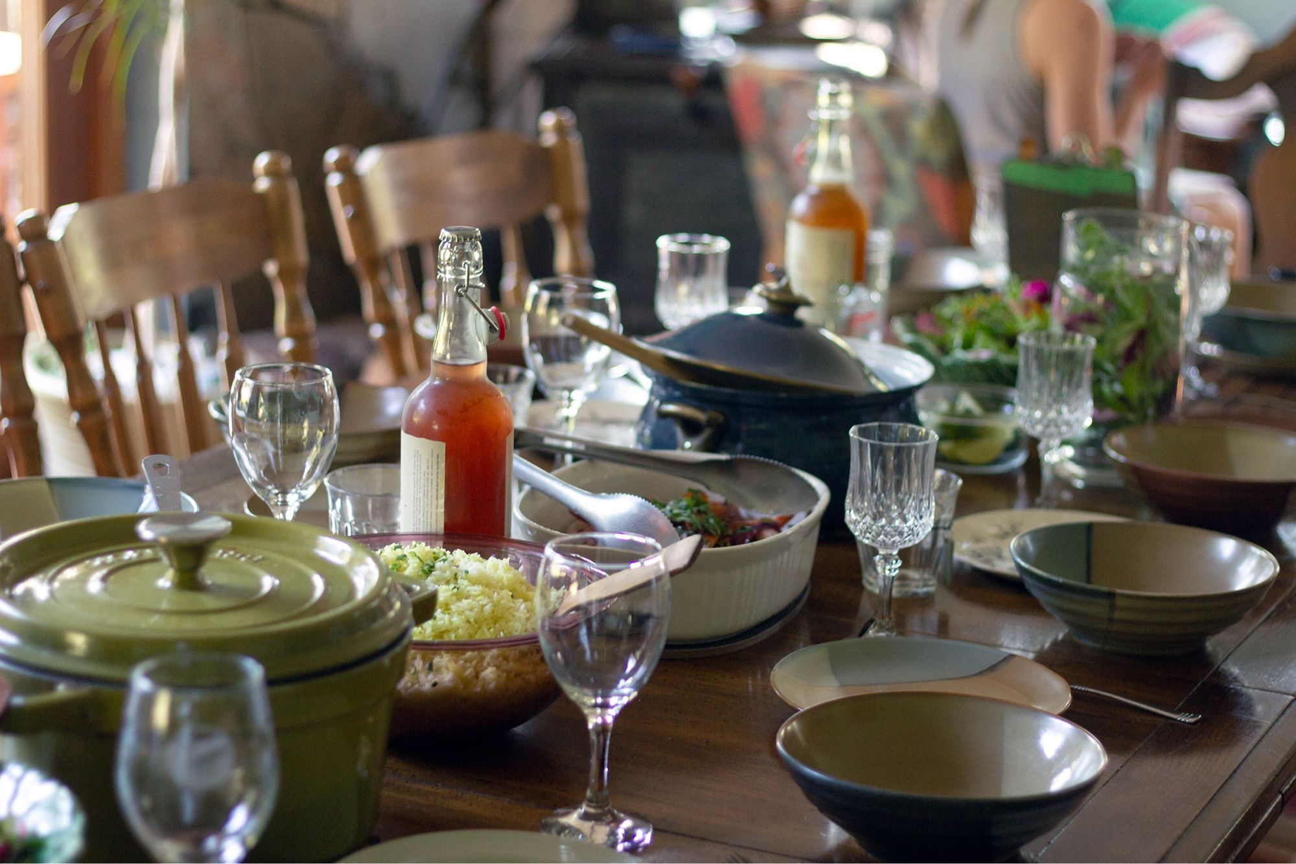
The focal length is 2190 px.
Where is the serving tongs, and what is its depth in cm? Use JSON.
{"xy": [694, 467], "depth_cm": 166.9}
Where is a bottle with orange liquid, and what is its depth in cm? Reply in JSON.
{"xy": [457, 409], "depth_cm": 150.8}
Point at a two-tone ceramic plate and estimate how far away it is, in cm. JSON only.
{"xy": [915, 672], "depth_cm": 149.1}
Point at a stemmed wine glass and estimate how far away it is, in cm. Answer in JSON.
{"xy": [600, 659], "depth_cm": 125.7}
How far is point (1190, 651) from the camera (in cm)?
160.1
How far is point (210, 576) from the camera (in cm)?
121.3
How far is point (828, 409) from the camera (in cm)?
173.6
